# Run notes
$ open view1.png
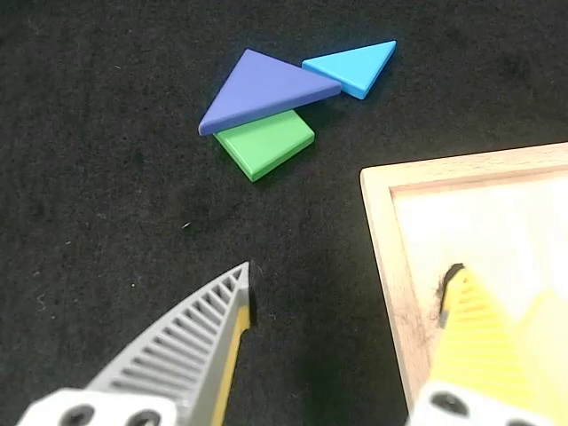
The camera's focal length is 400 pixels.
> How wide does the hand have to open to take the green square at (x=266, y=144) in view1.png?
2.3 cm
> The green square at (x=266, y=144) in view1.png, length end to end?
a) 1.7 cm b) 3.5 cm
b
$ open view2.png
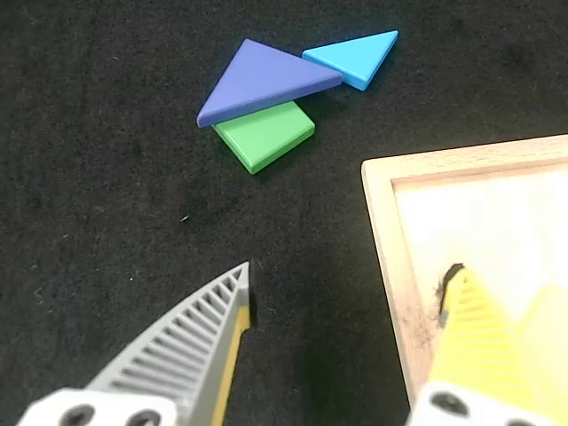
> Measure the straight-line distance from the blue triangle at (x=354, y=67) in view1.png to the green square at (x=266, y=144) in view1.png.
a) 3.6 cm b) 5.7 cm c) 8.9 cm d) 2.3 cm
b
